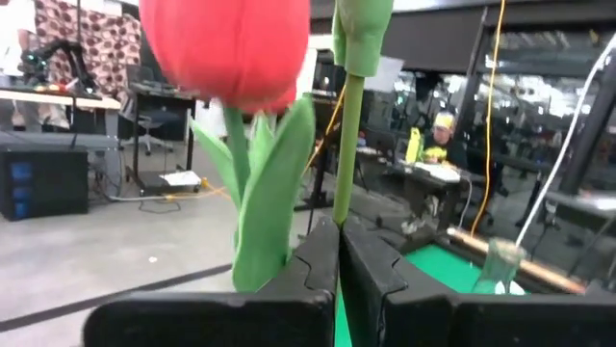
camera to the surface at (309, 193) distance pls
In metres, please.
3.479 m
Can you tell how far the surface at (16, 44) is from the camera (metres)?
2.411 m
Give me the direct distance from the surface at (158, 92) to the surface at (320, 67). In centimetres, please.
232.8 cm
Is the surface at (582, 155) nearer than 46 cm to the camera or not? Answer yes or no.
No
